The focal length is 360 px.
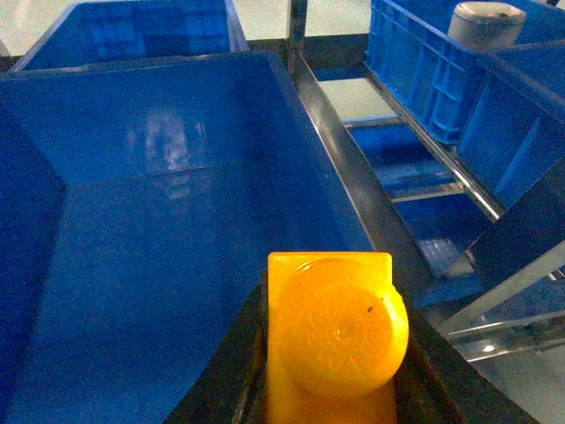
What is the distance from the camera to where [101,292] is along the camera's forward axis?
16.11 inches

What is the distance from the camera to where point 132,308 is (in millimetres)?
397

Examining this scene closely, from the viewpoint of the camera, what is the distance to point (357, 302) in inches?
2.60

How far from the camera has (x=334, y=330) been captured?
0.211 ft

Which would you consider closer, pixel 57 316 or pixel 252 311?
pixel 252 311

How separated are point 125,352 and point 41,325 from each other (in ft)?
0.33

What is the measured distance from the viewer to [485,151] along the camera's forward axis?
538mm

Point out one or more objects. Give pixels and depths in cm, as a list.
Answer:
- ribbed crate (424, 62): 63.7 cm
- yellow block (335, 336): 6.4 cm

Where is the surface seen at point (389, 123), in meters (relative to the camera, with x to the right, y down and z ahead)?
(0.224, -0.220, 0.806)

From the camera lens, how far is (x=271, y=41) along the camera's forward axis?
0.85 metres

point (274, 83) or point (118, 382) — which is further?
point (274, 83)

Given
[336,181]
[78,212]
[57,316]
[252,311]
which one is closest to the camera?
[252,311]

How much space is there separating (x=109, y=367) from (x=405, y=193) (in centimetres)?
49.4

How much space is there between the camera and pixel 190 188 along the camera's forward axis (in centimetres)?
51.7

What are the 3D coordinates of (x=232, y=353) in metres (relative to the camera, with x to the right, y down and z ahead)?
(-0.011, 0.026, 0.070)

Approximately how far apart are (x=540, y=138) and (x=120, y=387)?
54.1 centimetres

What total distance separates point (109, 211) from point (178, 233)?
0.11m

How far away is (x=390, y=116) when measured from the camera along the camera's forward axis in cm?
81.5
